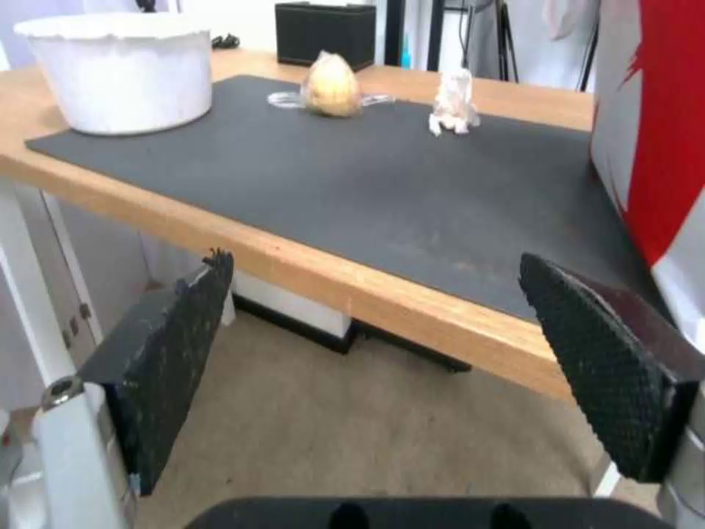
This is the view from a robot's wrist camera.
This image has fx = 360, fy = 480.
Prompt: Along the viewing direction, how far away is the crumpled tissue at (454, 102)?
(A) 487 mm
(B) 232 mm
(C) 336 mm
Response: A

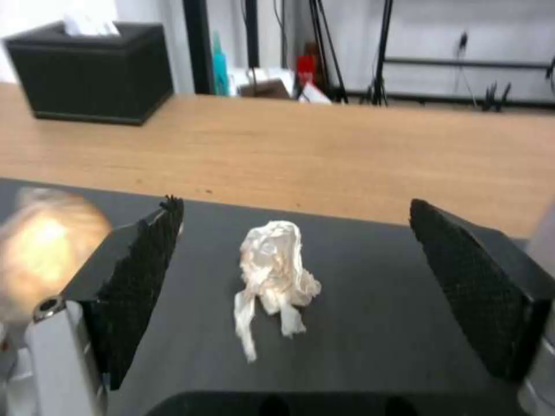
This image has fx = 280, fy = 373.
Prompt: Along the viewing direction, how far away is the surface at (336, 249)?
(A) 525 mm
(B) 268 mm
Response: B

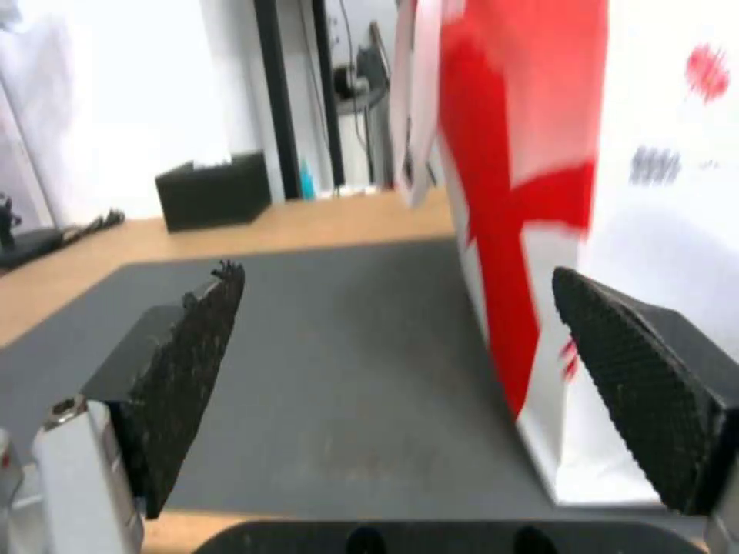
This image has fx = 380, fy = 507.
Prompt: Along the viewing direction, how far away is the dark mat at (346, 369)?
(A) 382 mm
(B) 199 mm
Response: A

